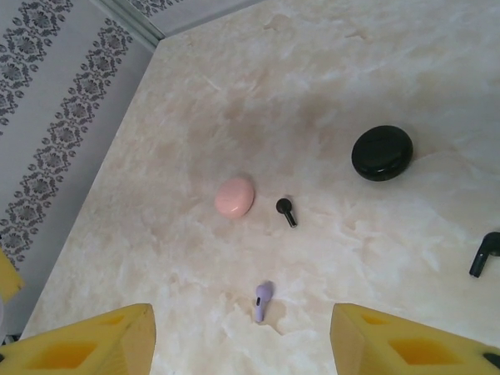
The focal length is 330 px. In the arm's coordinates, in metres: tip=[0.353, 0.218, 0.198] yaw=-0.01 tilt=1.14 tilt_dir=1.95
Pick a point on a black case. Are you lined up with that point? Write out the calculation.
Black case: pixel (382, 152)
Spot straight below the gripper: (417, 360)
Error right in the image ≈ 0.018 m, after correcting for the viewing angle (in raw pixels, the point is left of the landing spot)
Error up in the image ≈ 0.150 m
Image right, in the arm's axes = (cos(yaw), sin(yaw)) = (cos(-0.01), sin(-0.01)) = (1.000, -0.010)
Image up, in the arm's axes = (-sin(yaw), cos(yaw)) = (0.010, 1.000)
Move = error right × image right + error up × image up = 0.018 × (1.000, -0.010) + 0.150 × (0.010, 1.000) = (0.019, 0.150) m
Goal = tip + move = (0.353, 0.218) + (0.019, 0.150) = (0.372, 0.368) m
Distance to move = √(0.019² + 0.150²) = 0.151 m
Lined up (within 0.02 m)? 0.151 ≥ 0.02, so no
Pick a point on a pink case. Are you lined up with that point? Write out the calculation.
Pink case: pixel (235, 197)
Spot straight below the gripper: (417, 360)
Error right in the image ≈ -0.138 m
Error up in the image ≈ 0.168 m
Image right, in the arm's axes = (cos(yaw), sin(yaw)) = (cos(-0.01), sin(-0.01)) = (1.000, -0.010)
Image up, in the arm's axes = (-sin(yaw), cos(yaw)) = (0.010, 1.000)
Move = error right × image right + error up × image up = -0.138 × (1.000, -0.010) + 0.168 × (0.010, 1.000) = (-0.136, 0.169) m
Goal = tip + move = (0.353, 0.218) + (-0.136, 0.169) = (0.217, 0.387) m
Distance to move = √((-0.136)² + 0.169²) = 0.217 m
Lined up (within 0.02 m)? 0.217 ≥ 0.02, so no
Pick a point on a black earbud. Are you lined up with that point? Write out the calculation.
Black earbud: pixel (286, 211)
Spot straight below the gripper: (417, 360)
Error right in the image ≈ -0.081 m
Error up in the image ≈ 0.135 m
Image right, in the arm's axes = (cos(yaw), sin(yaw)) = (cos(-0.01), sin(-0.01)) = (1.000, -0.010)
Image up, in the arm's axes = (-sin(yaw), cos(yaw)) = (0.010, 1.000)
Move = error right × image right + error up × image up = -0.081 × (1.000, -0.010) + 0.135 × (0.010, 1.000) = (-0.080, 0.136) m
Goal = tip + move = (0.353, 0.218) + (-0.080, 0.136) = (0.273, 0.354) m
Distance to move = √((-0.080)² + 0.136²) = 0.158 m
Lined up (within 0.02 m)? 0.158 ≥ 0.02, so no
